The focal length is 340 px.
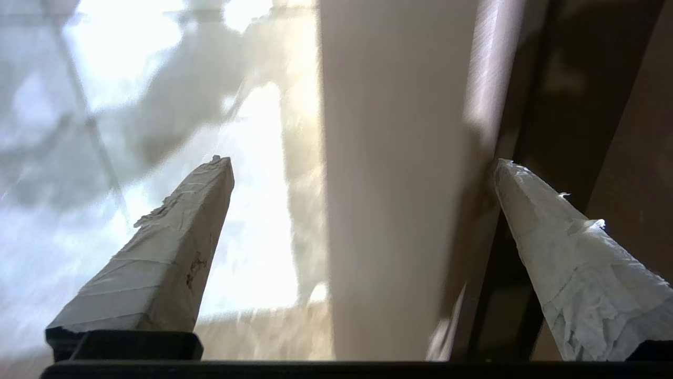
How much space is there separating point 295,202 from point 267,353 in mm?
288

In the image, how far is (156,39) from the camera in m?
0.465

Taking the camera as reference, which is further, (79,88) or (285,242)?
(285,242)

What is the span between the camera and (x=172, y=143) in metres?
0.532

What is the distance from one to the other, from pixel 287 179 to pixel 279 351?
0.323m

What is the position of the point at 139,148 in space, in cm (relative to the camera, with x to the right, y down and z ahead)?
(-31.2, -6.7, 52.9)

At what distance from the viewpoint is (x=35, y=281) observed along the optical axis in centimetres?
59.6

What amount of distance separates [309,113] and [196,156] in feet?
0.639

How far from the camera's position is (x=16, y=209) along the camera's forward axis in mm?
535

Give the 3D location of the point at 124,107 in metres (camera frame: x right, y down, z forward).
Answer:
(-0.315, -0.124, 0.499)

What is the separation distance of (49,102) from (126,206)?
184 mm

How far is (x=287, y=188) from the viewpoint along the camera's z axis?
59.9 cm

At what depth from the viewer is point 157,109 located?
505 millimetres

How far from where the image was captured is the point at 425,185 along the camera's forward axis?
0.134 meters

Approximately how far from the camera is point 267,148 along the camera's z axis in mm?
564

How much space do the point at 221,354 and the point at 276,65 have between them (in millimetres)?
533

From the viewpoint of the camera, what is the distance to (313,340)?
653mm

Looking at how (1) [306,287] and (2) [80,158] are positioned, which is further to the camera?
(1) [306,287]

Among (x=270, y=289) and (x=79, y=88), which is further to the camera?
(x=270, y=289)

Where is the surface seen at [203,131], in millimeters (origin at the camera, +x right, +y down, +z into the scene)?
(-210, -93, 529)

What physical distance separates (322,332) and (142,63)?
0.555 meters
